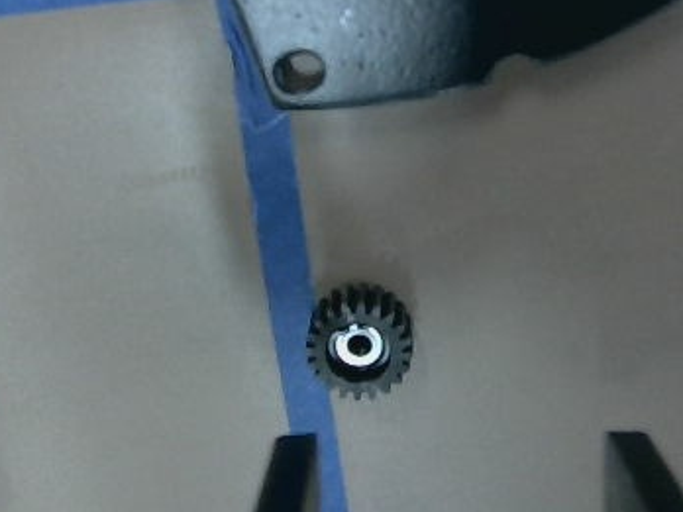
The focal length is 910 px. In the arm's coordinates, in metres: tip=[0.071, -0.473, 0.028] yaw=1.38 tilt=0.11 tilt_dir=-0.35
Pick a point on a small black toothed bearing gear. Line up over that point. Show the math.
Small black toothed bearing gear: at (360, 340)
Where the gripper would land: (451, 383)
Gap right in the picture ≈ -0.019 m
Gap up in the picture ≈ 0.014 m
Picture right, in the arm's axes = (cos(yaw), sin(yaw)) = (cos(1.38), sin(1.38)) = (0.190, 0.982)
Picture up, in the arm's axes = (-sin(yaw), cos(yaw)) = (-0.982, 0.190)
Move = gap right × picture right + gap up × picture up = -0.019 × (0.190, 0.982) + 0.014 × (-0.982, 0.190) = (-0.017, -0.016) m
Target = tip + move = (0.071, -0.473) + (-0.017, -0.016) = (0.054, -0.489) m
Length of the move = √((-0.017)² + (-0.016)²) = 0.023 m
Already lined up (within 0.02 m)? 0.023 ≥ 0.02, so no
